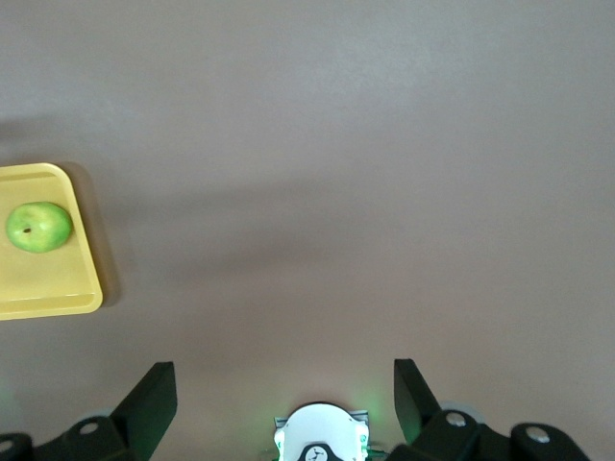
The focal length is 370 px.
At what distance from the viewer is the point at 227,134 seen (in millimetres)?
581

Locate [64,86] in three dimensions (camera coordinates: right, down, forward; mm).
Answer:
(-379, -224, 569)

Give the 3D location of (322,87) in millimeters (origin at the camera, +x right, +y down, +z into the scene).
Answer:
(19, -216, 556)

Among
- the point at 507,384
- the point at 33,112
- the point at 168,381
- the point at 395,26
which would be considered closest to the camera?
the point at 168,381

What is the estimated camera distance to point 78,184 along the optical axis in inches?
24.18

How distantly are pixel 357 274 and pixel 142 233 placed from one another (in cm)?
37.5

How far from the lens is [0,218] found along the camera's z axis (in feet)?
2.07

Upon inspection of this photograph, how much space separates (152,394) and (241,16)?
21.54 inches

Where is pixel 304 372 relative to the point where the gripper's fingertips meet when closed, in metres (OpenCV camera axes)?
(0.000, 0.205, 0.538)

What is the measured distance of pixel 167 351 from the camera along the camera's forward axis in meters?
0.70

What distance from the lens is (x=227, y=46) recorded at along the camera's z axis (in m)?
0.54

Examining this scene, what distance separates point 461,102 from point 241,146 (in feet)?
1.12

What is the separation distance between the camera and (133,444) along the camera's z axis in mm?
114

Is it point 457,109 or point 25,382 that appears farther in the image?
point 25,382

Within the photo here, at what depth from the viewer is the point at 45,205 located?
23.06 inches

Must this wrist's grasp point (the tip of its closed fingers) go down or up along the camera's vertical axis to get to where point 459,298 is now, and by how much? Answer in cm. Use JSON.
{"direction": "down", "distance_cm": 5.6}

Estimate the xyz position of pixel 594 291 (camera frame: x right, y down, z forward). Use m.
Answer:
(0.489, 0.102, 0.633)

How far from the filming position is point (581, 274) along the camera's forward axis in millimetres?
625

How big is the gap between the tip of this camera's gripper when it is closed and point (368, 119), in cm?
47.5

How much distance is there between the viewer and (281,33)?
21.09 inches

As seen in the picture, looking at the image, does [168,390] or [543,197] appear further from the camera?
[543,197]

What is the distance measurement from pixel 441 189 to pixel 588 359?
1.414 ft

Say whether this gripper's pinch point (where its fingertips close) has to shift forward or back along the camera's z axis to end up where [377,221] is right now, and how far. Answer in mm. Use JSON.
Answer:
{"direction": "forward", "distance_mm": 449}

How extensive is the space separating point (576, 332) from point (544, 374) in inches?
3.81

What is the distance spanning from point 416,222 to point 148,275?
0.47 m

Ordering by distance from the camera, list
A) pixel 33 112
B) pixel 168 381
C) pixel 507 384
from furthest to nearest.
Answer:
pixel 507 384 > pixel 33 112 > pixel 168 381

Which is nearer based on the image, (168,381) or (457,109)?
(168,381)
